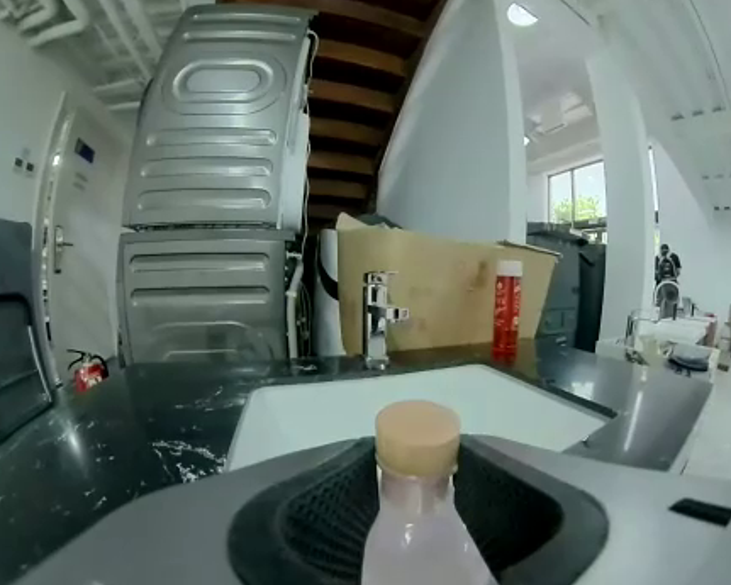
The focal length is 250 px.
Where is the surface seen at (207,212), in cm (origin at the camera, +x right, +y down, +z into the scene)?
(-44.2, -22.5, 67.1)

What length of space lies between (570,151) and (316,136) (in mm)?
5597

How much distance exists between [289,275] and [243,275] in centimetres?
13.2

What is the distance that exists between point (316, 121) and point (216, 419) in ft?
6.629

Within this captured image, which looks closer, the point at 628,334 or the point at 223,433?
the point at 223,433

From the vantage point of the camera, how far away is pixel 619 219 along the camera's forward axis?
100.4 centimetres

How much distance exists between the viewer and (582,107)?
3084 mm

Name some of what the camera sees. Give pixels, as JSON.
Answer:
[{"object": "small clear bottle", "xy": [414, 567]}]

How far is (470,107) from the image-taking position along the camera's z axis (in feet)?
3.549

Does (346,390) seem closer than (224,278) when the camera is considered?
Yes

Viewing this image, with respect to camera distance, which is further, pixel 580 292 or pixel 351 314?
pixel 580 292

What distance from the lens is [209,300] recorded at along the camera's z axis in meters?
0.691

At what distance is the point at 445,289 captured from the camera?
0.576 meters

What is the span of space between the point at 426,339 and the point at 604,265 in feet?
5.199

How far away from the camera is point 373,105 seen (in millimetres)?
1594

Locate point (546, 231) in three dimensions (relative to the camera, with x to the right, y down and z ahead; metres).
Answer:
(0.851, -0.313, 1.029)

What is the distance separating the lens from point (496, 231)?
948 mm

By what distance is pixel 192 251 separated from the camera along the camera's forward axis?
0.668 meters
